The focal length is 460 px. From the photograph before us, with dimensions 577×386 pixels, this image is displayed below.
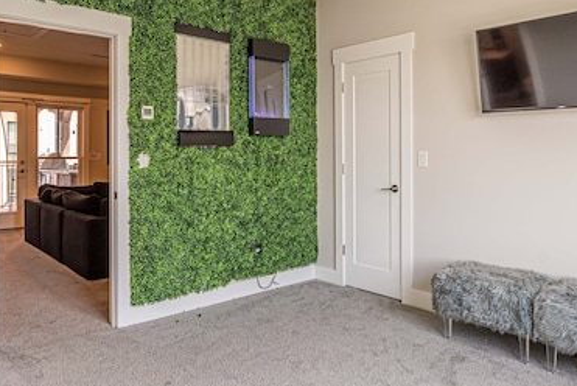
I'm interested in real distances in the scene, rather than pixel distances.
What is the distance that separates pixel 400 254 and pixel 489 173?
1.08m

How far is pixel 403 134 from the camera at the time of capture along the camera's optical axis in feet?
13.6

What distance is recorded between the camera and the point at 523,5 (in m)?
3.35

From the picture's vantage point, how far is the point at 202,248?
401 cm

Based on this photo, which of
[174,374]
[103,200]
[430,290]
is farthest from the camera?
[103,200]

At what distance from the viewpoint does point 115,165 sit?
3444mm

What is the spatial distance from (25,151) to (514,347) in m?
7.91

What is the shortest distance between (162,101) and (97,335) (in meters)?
1.82

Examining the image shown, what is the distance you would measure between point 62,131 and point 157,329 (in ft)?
20.9

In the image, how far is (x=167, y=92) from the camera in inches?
144

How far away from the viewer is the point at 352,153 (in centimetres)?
461

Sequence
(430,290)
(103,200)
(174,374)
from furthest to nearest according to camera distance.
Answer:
(103,200) → (430,290) → (174,374)

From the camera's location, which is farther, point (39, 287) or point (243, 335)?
point (39, 287)

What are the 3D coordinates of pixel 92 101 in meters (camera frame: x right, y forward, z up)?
(-3.71, 8.49, 1.72)

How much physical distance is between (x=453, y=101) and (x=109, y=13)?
2779 millimetres

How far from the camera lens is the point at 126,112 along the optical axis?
3.43m

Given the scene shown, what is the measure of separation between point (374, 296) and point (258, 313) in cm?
116

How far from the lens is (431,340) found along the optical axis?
3.45 metres

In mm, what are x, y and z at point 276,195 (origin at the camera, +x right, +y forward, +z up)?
(-132, 4593, -13)

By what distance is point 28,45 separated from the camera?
626cm

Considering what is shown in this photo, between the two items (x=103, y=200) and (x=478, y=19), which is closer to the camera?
(x=478, y=19)

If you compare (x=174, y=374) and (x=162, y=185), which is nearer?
(x=174, y=374)

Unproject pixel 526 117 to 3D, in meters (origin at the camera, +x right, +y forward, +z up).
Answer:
(1.71, 3.41, 0.55)
